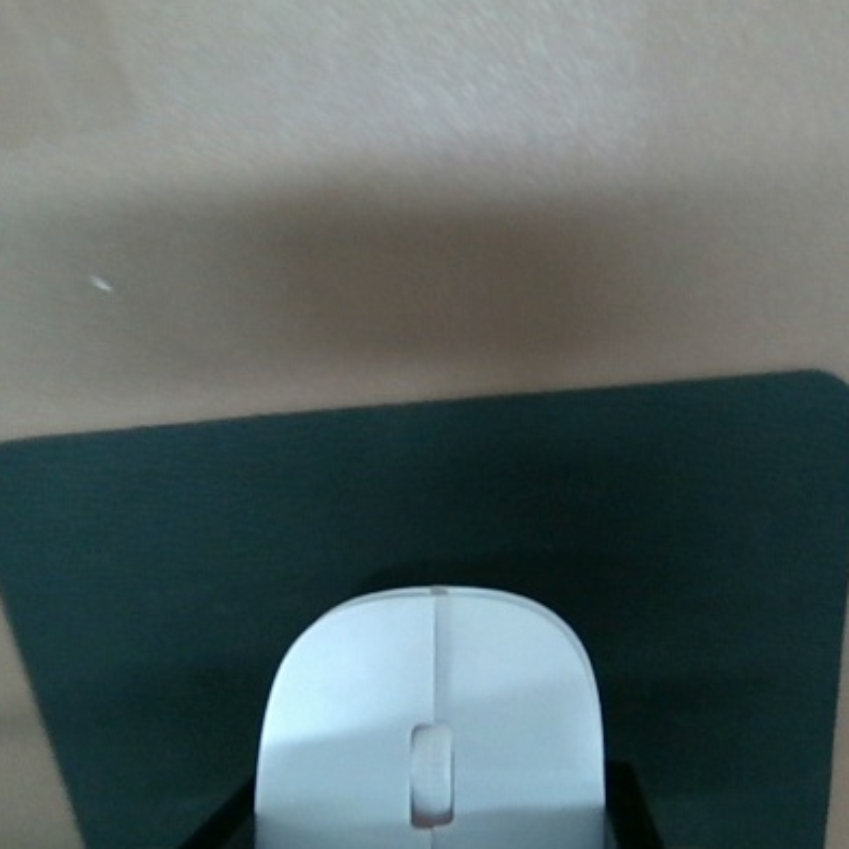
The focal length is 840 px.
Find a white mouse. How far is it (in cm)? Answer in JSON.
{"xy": [432, 804], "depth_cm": 13.9}
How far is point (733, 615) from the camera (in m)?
0.167
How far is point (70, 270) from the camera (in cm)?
13.8
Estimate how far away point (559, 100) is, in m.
0.132
